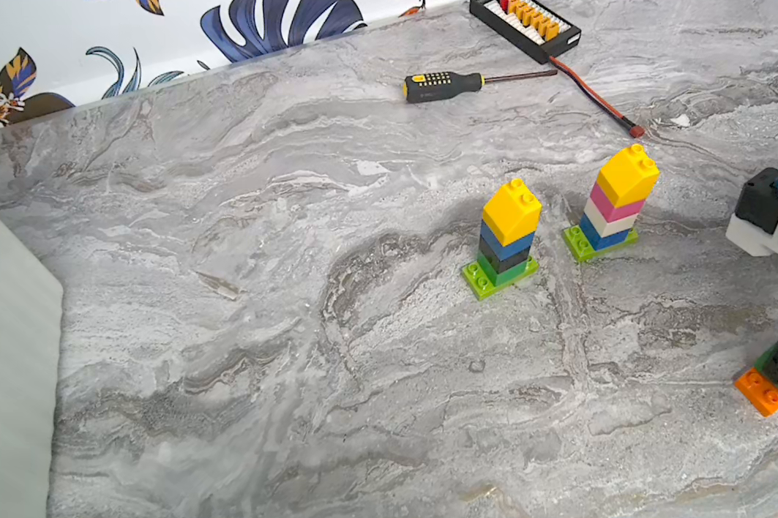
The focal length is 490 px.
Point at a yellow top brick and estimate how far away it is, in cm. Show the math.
Pixel: (629, 176)
Edges: (613, 156), (645, 199)
Size in pixels = sqrt((645 - 613)^2 + (199 - 156)^2) = 54 px
Physical size: about 4.2 cm
Depth = focal length * physical size / size in pixels = 490 * 4.2 / 54 = 38.1 cm
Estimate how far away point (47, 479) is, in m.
0.358
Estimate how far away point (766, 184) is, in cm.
32.3
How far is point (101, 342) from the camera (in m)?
0.417
